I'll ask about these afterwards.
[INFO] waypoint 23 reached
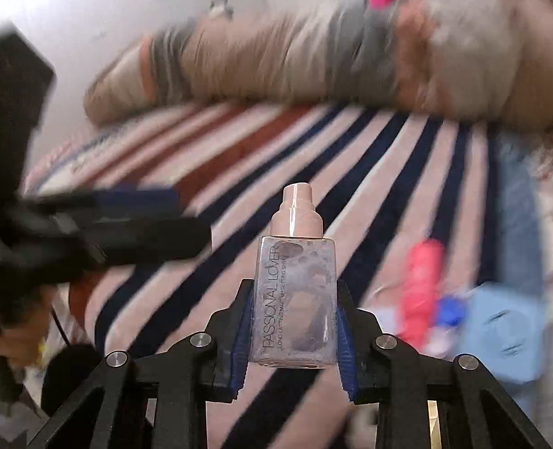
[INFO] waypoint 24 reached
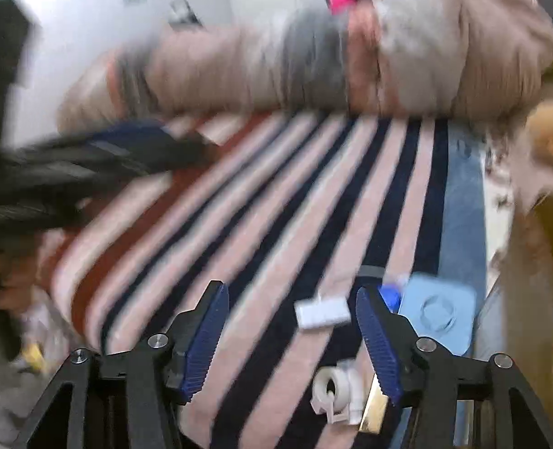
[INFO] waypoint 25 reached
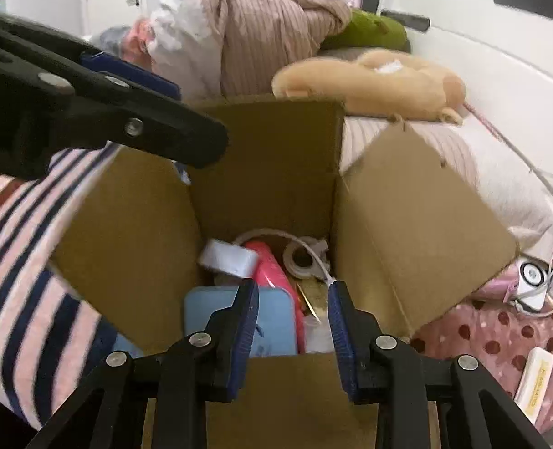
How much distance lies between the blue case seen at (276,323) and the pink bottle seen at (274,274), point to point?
Around 2.4 inches.

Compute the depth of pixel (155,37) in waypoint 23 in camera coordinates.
Somewhere near 25.8 inches.

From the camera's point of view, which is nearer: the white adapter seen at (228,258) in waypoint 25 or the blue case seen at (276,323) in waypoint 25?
The blue case is closer to the camera.

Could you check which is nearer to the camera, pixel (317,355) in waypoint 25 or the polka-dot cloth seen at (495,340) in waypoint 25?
It's pixel (317,355) in waypoint 25.

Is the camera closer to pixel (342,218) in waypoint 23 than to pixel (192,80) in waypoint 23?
Yes.

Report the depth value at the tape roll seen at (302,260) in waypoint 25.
Maybe 11.1 inches.

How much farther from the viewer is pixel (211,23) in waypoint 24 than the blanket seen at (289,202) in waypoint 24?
Looks like 83.2 inches.

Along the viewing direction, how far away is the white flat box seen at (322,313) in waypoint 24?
It's roughly 10.7 inches from the lens.

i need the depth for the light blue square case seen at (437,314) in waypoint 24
Depth: 9.1 inches.

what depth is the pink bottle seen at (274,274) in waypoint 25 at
It's about 9.7 inches away.

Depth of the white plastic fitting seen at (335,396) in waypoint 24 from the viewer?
8.2 inches, roughly.

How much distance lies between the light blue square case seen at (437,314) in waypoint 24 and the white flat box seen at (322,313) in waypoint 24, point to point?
It comes to 4.6 inches.

